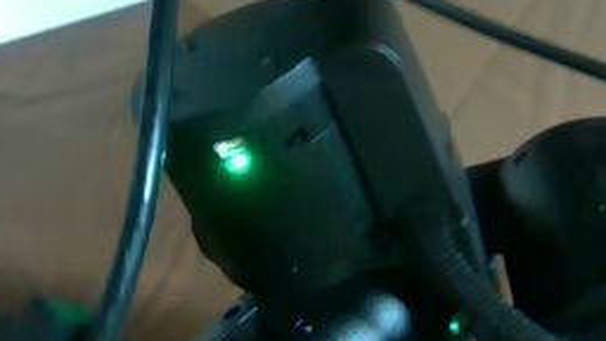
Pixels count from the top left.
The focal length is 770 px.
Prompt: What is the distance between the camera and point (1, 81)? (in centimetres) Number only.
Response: 75.7

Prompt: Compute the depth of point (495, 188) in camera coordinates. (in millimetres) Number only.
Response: 246

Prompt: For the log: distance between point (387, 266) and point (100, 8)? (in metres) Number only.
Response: 0.811

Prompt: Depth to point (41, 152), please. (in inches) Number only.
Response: 27.8

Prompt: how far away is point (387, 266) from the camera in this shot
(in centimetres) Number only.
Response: 20.4

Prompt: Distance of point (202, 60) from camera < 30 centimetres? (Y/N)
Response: Y.

